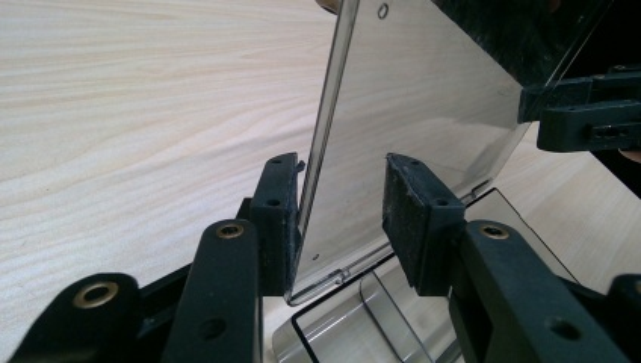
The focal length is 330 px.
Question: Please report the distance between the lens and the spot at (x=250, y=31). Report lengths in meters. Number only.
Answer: 0.306

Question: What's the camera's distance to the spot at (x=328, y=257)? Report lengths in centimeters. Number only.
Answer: 12.6

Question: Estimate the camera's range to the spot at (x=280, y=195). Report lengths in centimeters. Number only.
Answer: 8.3

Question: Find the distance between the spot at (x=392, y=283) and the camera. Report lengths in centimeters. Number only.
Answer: 20.8

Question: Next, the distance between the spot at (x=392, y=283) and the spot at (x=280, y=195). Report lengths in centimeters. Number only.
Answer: 15.0

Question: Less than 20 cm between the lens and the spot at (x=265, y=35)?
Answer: nope

